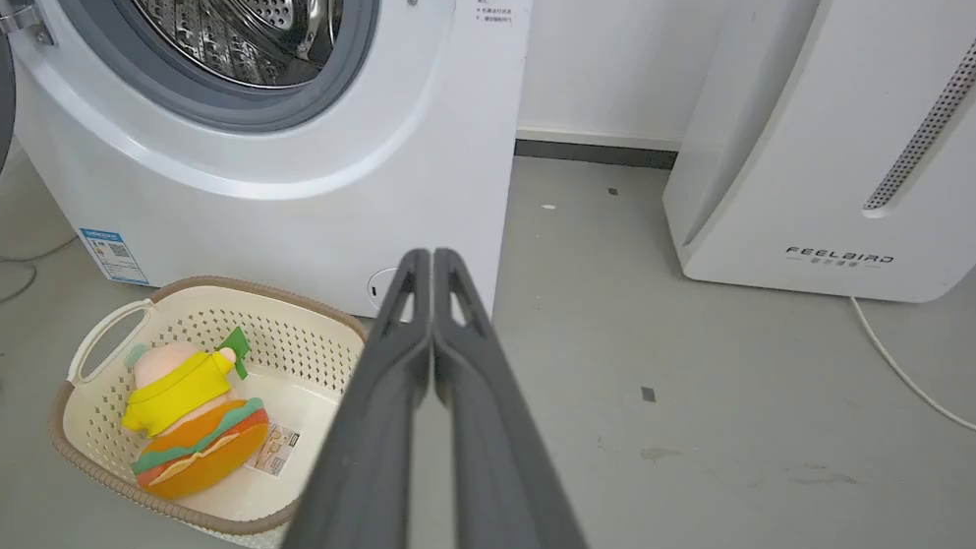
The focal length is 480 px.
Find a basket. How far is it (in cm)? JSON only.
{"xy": [304, 336], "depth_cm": 59.9}
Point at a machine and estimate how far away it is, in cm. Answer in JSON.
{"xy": [239, 46], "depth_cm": 77.6}
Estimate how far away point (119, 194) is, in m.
0.625
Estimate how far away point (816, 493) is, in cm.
53.0
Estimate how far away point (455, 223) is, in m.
0.547
